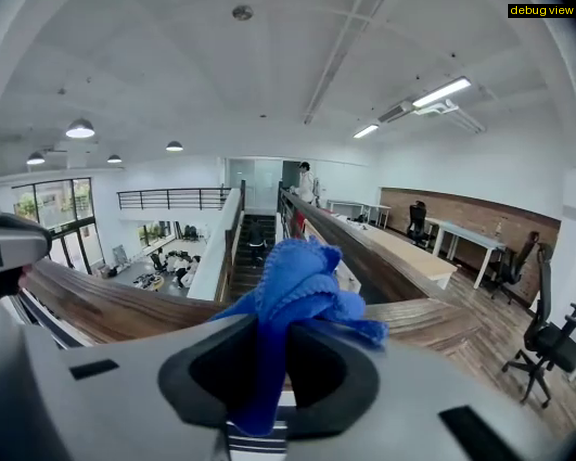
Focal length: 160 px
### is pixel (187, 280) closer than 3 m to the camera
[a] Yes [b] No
[b] No

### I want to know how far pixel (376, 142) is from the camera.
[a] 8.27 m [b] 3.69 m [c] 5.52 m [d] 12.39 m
[c] 5.52 m

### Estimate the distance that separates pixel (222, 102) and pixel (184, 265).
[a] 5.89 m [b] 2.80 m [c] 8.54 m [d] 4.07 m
[a] 5.89 m

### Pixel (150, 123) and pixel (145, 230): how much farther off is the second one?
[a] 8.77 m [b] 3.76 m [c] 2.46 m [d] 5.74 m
[b] 3.76 m

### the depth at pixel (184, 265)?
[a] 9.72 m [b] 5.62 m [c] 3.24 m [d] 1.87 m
[b] 5.62 m

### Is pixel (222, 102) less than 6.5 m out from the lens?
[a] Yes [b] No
[a] Yes

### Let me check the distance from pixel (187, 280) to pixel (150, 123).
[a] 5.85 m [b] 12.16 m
[a] 5.85 m

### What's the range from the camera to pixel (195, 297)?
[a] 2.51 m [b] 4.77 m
[a] 2.51 m

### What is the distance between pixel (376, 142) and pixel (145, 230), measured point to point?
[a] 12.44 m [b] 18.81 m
[a] 12.44 m

